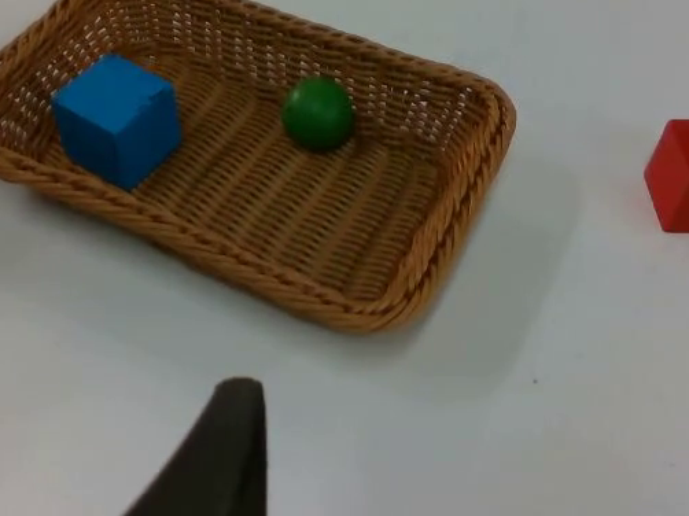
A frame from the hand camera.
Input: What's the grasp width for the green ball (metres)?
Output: About 0.043 metres, judging by the image.
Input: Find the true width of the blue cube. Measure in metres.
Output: That'd be about 0.075 metres.
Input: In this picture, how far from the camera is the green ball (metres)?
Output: It's roughly 0.506 metres from the lens.
